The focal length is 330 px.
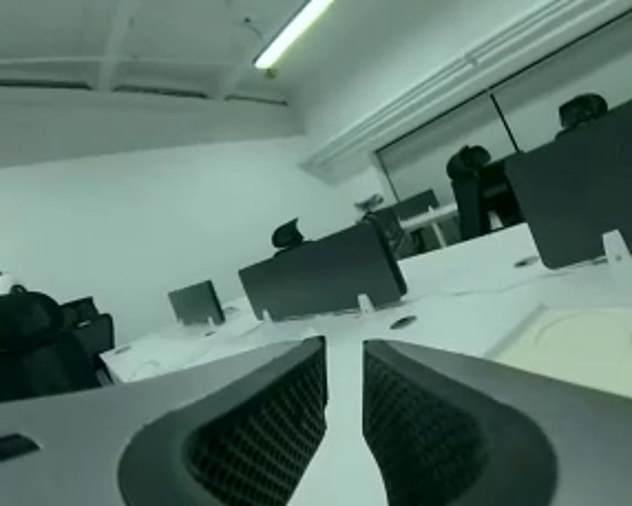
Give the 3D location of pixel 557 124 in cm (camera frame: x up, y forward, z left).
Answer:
(120.6, 271.6, -247.7)

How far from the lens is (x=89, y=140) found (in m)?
2.909

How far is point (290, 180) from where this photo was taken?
4.287 metres

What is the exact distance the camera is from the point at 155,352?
162.4cm

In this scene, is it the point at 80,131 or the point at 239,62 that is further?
the point at 239,62

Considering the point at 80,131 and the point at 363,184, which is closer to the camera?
the point at 80,131

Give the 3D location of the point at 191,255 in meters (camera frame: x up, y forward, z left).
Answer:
(-0.049, 3.322, 1.257)

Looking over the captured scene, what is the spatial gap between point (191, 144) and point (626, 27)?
4.788 m

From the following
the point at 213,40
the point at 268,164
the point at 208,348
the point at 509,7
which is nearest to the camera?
the point at 208,348

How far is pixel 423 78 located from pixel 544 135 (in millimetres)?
1441

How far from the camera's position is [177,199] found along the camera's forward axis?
3.369 meters

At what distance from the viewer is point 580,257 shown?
1.724ft

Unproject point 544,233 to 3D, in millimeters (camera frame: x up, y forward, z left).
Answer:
(22, 561, -437)

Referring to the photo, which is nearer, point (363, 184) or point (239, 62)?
point (239, 62)

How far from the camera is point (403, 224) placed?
12.693 ft

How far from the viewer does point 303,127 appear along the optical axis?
178.11 inches

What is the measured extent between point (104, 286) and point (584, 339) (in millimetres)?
3307

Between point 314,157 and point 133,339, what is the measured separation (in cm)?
295.1

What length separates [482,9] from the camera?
2.441m

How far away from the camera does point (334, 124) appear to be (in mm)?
4152

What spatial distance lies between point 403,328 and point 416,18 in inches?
140.07

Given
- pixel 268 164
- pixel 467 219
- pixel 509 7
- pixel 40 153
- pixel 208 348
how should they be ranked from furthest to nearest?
pixel 268 164, pixel 40 153, pixel 509 7, pixel 467 219, pixel 208 348

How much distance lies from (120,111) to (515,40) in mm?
4124
